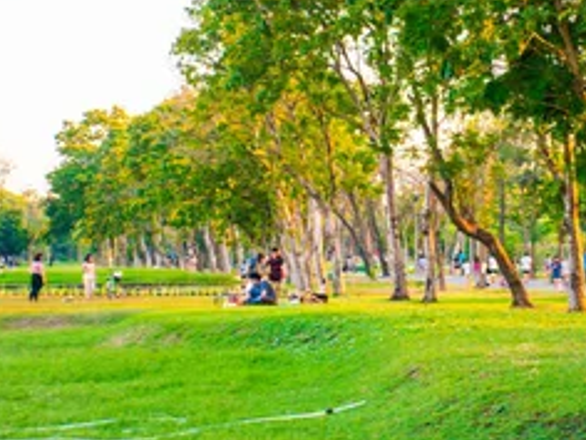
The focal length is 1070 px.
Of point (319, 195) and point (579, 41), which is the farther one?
point (319, 195)

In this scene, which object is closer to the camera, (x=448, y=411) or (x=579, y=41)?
(x=448, y=411)

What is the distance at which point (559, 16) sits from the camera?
64.0 ft

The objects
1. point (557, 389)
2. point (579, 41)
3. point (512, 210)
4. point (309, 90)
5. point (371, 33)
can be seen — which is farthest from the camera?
point (512, 210)

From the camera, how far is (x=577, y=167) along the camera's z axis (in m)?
22.8

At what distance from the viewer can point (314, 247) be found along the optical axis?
40.2 metres

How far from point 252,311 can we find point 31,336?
17.7 feet

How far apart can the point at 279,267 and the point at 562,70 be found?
16.3 metres

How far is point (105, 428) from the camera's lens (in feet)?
43.0

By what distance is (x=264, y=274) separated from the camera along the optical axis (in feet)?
113

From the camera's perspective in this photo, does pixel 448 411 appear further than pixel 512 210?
No

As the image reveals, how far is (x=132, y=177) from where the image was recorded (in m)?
59.6

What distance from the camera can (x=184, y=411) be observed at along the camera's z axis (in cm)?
1428

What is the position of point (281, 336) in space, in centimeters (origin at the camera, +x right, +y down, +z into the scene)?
(-18, 224, 2112)

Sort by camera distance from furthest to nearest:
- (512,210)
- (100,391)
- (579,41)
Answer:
1. (512,210)
2. (579,41)
3. (100,391)

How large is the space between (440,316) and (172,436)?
422 inches

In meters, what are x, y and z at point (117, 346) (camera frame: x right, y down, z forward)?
(-3.48, 2.53, 22.69)

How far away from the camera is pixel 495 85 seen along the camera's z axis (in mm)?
20477

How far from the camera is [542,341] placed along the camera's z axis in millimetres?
15353

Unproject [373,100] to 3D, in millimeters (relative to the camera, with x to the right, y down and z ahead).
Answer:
(2529, -3747, 33490)

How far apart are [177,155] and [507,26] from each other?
28.0 meters

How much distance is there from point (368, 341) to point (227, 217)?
33218 mm

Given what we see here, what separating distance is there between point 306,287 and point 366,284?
708 inches
